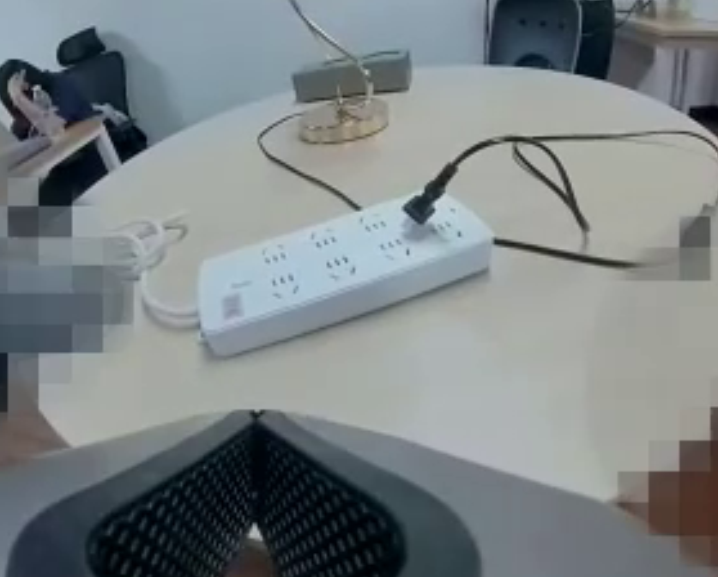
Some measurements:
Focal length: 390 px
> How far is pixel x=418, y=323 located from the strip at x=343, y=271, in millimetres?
62 mm
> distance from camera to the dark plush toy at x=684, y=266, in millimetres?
Not in this picture
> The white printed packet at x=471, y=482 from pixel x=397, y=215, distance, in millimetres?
White printed packet not found
